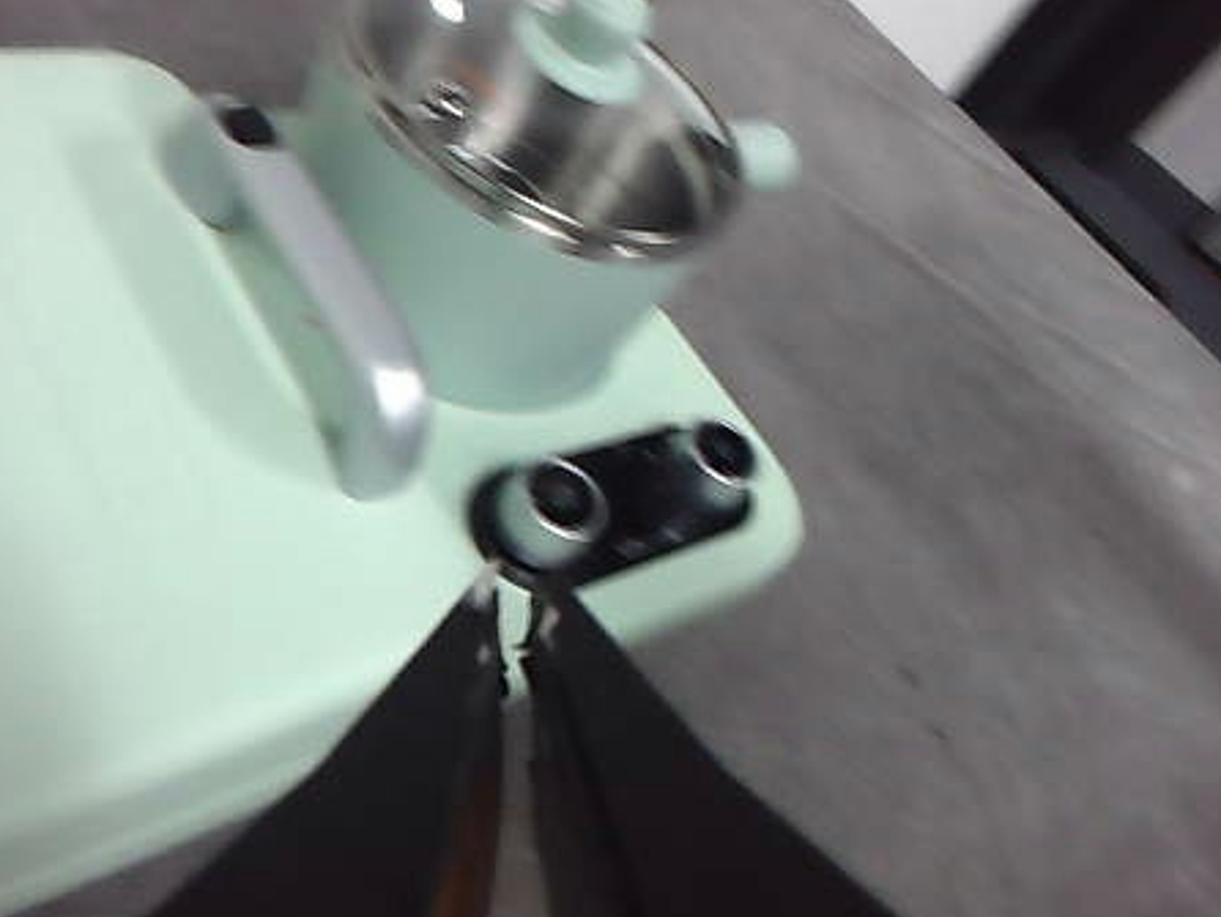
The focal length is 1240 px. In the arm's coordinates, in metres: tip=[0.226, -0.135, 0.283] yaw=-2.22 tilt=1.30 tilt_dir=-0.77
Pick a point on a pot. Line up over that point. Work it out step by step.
Pot: pixel (469, 286)
Where the gripper would land: below the image
Gap right in the image ≈ 0.038 m
Gap up in the image ≈ 0.250 m
Image right, in the arm's axes = (cos(yaw), sin(yaw)) = (cos(-2.22), sin(-2.22)) = (-0.605, -0.797)
Image up, in the arm's axes = (-sin(yaw), cos(yaw)) = (0.797, -0.605)
Move = gap right * image right + gap up * image up = 0.038 * (-0.605, -0.797) + 0.250 * (0.797, -0.605) = (0.176, -0.182) m
Target = tip + move = (0.226, -0.135) + (0.176, -0.182) = (0.402, -0.317) m
Distance to move = sqrt(0.176^2 + (-0.182)^2) = 0.253 m
Already lined up (within 0.02 m)? 0.253 >= 0.02, so no
